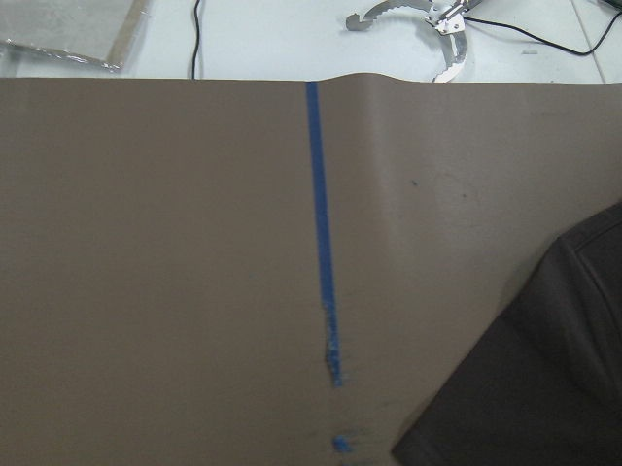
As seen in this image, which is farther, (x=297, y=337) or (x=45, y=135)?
(x=45, y=135)

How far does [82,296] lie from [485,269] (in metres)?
0.298

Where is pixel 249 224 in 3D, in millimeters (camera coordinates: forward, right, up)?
(345, -47, 8)

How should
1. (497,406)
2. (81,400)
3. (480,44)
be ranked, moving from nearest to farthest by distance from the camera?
(81,400) → (497,406) → (480,44)

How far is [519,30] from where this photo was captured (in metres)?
0.600

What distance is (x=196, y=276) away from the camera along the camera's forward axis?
12.84 inches

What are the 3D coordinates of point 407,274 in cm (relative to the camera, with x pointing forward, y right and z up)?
(34.5, 7.3, -3.0)

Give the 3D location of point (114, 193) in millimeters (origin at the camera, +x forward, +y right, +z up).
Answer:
(342, -149, 32)

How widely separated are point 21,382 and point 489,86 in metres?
0.443

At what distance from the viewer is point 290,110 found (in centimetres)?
38.8

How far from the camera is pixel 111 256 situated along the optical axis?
1.064 feet

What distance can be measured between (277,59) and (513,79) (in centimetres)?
29.7

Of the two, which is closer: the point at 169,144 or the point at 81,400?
the point at 81,400

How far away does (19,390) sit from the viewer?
286 mm

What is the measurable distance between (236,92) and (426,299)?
0.764 ft

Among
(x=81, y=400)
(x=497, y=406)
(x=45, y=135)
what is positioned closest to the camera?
(x=81, y=400)

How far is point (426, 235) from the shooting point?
359mm

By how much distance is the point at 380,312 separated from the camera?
332mm

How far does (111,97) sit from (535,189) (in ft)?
1.200

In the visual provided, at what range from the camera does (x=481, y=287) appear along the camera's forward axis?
1.142ft

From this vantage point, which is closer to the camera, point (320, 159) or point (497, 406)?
point (497, 406)

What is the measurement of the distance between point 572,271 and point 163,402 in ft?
1.057

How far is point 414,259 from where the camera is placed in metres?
0.350
